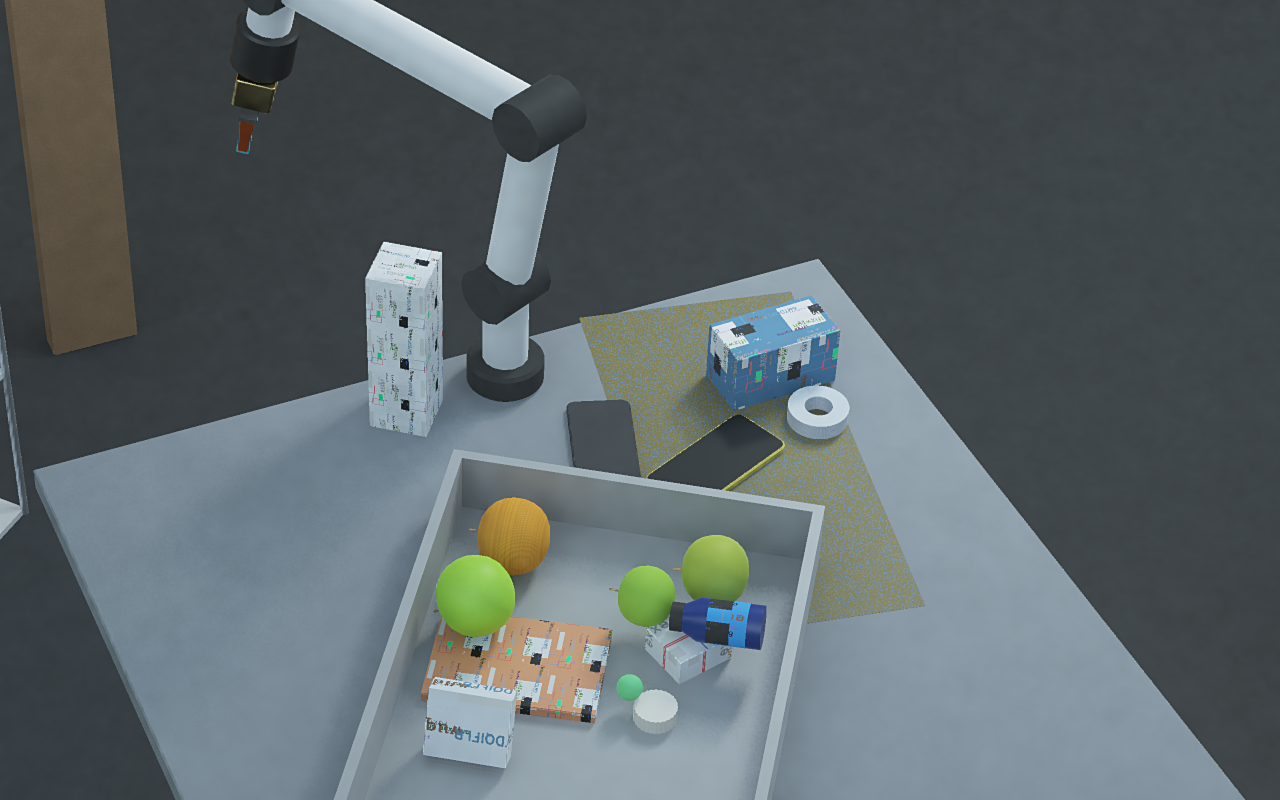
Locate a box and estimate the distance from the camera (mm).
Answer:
[404, 338], 3199 mm

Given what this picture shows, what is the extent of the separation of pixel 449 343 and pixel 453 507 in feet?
5.073

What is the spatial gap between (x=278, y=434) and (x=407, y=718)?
1.478 ft

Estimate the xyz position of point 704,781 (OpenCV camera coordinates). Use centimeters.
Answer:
(6.4, 37.6, 292.6)

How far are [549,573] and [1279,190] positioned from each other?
232.3 centimetres

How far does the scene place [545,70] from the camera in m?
5.238

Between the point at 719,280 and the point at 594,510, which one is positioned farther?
the point at 719,280

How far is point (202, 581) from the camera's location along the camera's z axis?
3.109m

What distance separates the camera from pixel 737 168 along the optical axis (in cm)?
504.6

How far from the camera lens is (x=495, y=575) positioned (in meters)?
3.005

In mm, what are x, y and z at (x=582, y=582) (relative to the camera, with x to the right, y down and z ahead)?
(-61, 192, 3125)

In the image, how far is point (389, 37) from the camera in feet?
10.453

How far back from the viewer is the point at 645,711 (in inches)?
116.87

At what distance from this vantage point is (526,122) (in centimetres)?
304.5

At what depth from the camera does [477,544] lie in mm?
3107

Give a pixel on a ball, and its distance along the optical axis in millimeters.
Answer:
(629,687), 2965 millimeters

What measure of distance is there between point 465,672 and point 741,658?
285mm

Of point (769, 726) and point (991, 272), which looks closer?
point (769, 726)

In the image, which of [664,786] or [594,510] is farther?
[594,510]
